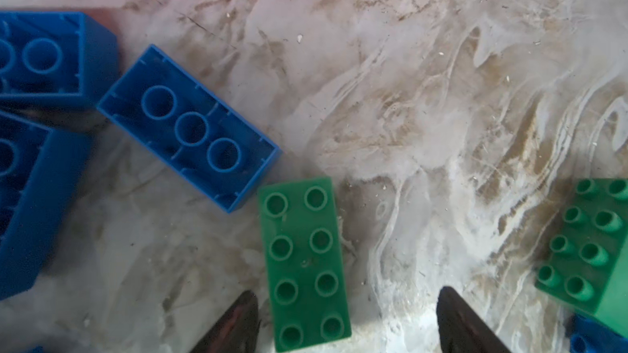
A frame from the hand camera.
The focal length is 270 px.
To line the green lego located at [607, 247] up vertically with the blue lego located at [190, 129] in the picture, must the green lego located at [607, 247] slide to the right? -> no
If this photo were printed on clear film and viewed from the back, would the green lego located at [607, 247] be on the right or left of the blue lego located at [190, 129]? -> left
